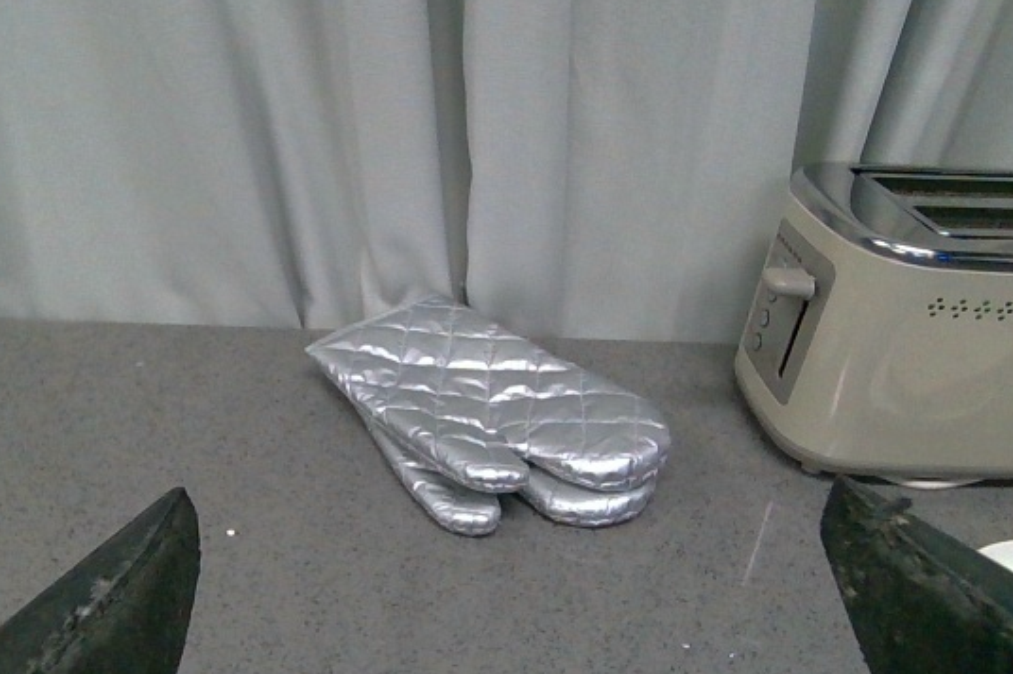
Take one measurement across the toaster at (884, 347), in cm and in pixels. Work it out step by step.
Actual span ≈ 22.3 cm
Edges: (884, 167), (884, 476)
Span in the image = 476 - 167 = 309 px
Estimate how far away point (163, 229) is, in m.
0.649
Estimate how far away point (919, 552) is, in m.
0.081
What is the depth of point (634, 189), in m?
0.618
